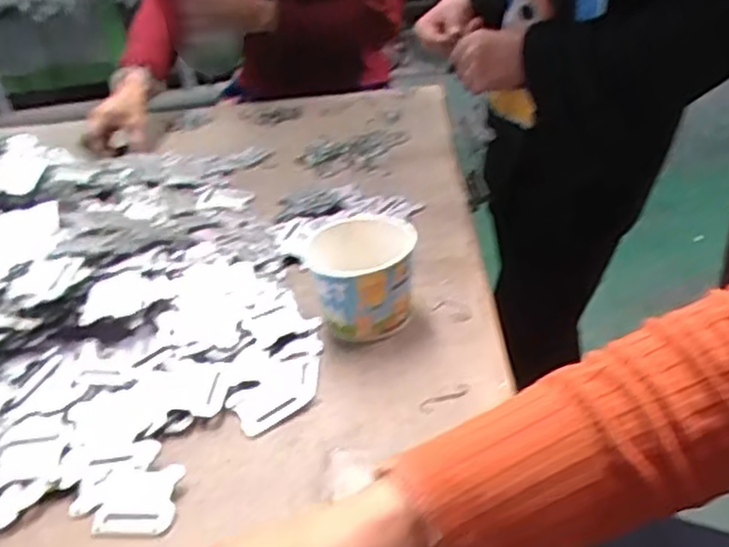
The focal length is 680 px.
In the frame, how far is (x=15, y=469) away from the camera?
0.47m

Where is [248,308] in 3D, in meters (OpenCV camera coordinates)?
(-0.102, 0.030, 0.598)

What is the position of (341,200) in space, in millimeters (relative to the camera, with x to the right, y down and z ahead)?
(-27, -86, 796)

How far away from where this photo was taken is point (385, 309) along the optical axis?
565mm

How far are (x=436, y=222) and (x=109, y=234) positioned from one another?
0.34m

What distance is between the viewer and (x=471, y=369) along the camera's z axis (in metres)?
0.53

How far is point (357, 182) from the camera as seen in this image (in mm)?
839

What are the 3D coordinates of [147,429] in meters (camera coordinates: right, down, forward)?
(-0.158, 0.114, 0.495)

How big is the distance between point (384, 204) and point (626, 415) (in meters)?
0.53

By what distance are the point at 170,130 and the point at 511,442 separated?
925 mm

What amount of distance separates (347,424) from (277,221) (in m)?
0.32

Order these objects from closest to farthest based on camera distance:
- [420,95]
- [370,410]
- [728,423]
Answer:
[728,423]
[370,410]
[420,95]

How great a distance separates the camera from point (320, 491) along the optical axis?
1.453ft

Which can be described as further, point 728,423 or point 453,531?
point 728,423

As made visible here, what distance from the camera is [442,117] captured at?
1011 mm

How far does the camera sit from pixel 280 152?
964 mm

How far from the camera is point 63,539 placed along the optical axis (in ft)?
1.43

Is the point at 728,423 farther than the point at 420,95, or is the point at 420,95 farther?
the point at 420,95

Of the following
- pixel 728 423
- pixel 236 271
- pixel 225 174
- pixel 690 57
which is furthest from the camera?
pixel 225 174

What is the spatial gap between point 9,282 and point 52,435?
0.457 feet

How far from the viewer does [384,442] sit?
47.8 cm

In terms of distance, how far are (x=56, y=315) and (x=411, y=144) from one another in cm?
54.8

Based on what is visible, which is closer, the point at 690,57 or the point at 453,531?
the point at 453,531
